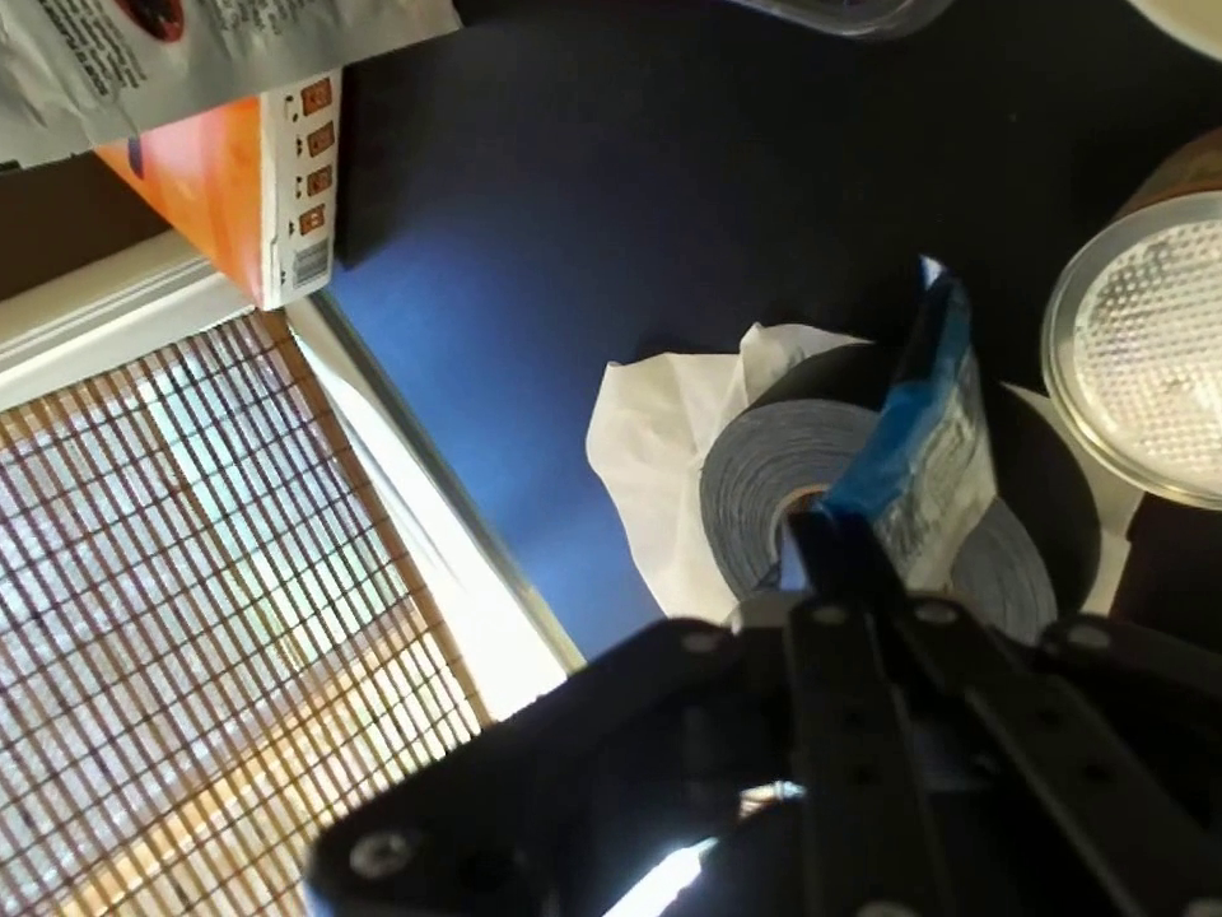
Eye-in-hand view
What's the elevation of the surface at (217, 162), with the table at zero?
6.3 centimeters
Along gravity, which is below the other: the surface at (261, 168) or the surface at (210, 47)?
The surface at (261, 168)
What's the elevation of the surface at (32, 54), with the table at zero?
17.9 centimeters
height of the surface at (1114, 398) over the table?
6.1 centimeters
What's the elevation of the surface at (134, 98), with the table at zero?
15.8 centimeters
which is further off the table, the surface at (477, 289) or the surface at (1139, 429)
The surface at (1139, 429)
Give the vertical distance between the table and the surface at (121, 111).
16.4 centimeters
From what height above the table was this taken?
29.1 centimeters
